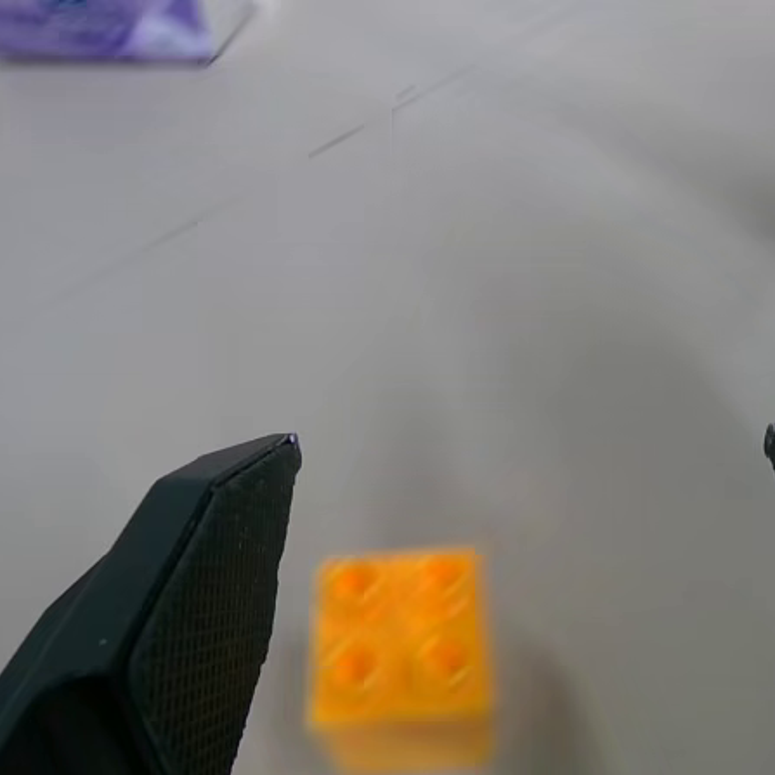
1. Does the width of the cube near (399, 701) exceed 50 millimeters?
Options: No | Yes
No
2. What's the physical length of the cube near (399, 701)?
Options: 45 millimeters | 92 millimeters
45 millimeters
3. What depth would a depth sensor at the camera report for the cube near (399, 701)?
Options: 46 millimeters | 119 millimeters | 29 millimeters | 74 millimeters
119 millimeters
